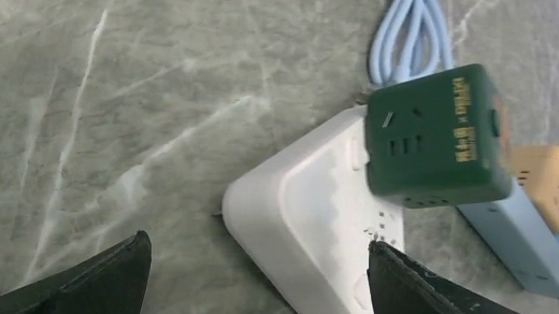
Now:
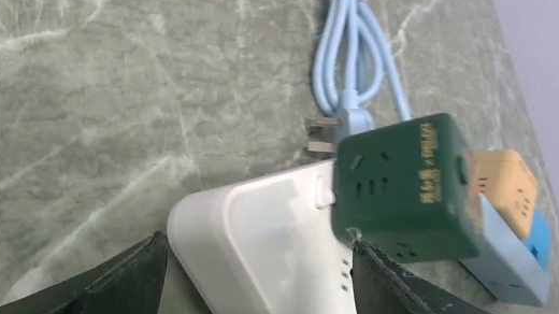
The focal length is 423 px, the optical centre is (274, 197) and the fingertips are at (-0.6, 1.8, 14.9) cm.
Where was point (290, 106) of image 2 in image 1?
[355, 73]
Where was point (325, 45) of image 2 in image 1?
[388, 23]
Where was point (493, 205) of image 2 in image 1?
[531, 199]
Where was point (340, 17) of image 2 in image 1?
[406, 0]
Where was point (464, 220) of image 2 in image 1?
[497, 171]
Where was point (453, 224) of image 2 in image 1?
[486, 178]
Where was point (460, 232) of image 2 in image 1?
[493, 184]
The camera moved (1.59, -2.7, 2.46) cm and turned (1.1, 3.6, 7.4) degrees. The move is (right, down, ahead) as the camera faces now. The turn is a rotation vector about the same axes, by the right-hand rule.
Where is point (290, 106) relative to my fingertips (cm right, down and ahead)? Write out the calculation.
Match in image 1: (355, 73)
Lens distortion: small
Corrected for the turn = (355, 73) rotated by (-1.1, -3.6, -7.4) degrees = (312, 75)
Disparity in y = 75 - 106 = -31 px
Pixels from centre = 75 - 197 = -122 px
Depth = (focal length * move down - pixels from centre * move ahead) / disparity = (423 * (-2.7) - (-122) * 2.46) / (-31) = (-1142.1 - (-300.12)) / (-31) = -841.98 / (-31) = 27.2 cm
Right of the camera = (x - centre x) * depth / focal length = (290 - 274) * 27.2 / 423 = 1.0 cm
Down from the camera = (y - centre y) * depth / focal length = (106 - 197) * 27.2 / 423 = -5.9 cm
From the fingertips = (right, down, depth) - fingertips = (1.0, -5.9, 27.2) - (-0.6, 1.8, 14.9) = (1.6, -7.7, 12.3) cm
Would the fingertips close on that exact spot? no
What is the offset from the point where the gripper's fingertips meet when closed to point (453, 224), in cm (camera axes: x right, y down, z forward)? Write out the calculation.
Match in image 1: (486, 178)
Lens distortion: small
Corrected for the turn = (486, 178) rotated by (-1.1, -3.6, -7.4) degrees = (450, 162)
Disparity in y = 162 - 224 = -62 px
Pixels from centre = 162 - 197 = -35 px
Depth = (focal length * move down - pixels from centre * move ahead) / disparity = (423 * (-2.7) - (-35) * 2.46) / (-62) = (-1142.1 - (-86.1)) / (-62) = -1056 / (-62) = 17.0 cm
Right of the camera = (x - centre x) * depth / focal length = (453 - 274) * 17.0 / 423 = 7.2 cm
Down from the camera = (y - centre y) * depth / focal length = (224 - 197) * 17.0 / 423 = 1.1 cm
From the fingertips = (right, down, depth) - fingertips = (7.2, 1.1, 17.0) - (-0.6, 1.8, 14.9) = (7.8, -0.7, 2.1) cm
Would the fingertips close on that exact spot? no
